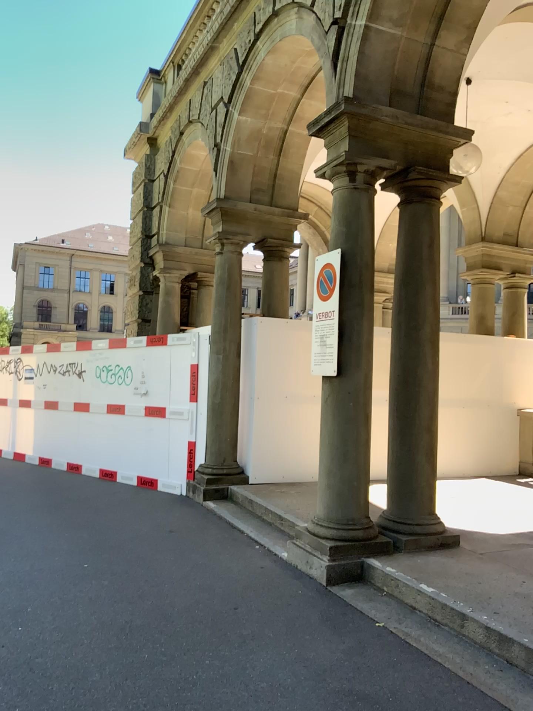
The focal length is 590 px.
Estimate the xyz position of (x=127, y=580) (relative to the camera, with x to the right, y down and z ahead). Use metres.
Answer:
(-1.04, 1.68, 4.41)

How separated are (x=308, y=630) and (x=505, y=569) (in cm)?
163

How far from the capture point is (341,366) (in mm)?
4754

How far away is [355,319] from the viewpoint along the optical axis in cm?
473

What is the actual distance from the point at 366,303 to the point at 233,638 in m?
2.63

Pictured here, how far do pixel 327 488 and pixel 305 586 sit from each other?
80 cm

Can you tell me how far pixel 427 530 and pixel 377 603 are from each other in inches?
42.3

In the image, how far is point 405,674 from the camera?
3096 mm

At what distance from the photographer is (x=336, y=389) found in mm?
4773

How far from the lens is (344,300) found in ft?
15.6

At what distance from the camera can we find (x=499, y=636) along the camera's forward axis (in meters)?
3.31

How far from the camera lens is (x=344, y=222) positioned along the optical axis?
4895 mm

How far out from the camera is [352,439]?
4723 mm

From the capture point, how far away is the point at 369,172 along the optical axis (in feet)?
15.9

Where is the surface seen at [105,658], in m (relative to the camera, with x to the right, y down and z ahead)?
(-0.88, 1.65, 3.22)

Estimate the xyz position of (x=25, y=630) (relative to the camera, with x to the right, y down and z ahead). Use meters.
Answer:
(-1.45, 1.65, 3.55)

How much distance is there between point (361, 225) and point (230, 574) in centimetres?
292
